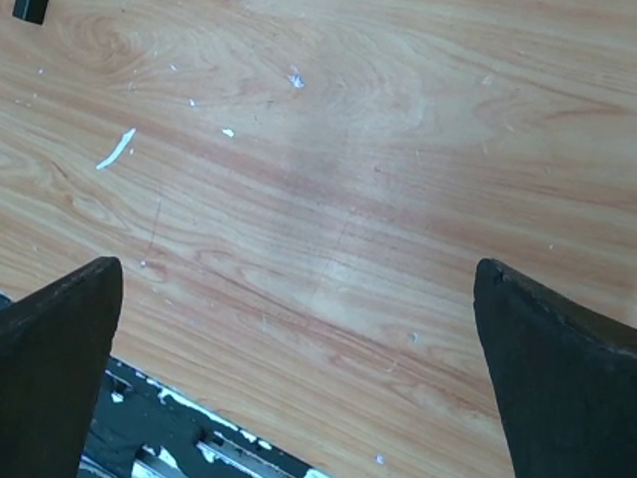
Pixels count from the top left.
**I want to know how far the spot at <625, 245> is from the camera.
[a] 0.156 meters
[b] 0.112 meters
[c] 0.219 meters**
c

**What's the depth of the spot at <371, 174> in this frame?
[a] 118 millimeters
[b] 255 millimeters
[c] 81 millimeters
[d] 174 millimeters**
b

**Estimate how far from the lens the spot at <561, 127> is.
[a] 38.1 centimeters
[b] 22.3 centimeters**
b

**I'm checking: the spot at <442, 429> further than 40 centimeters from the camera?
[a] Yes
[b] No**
b

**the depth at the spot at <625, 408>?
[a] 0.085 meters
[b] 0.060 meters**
a

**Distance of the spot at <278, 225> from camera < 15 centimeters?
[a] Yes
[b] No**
b

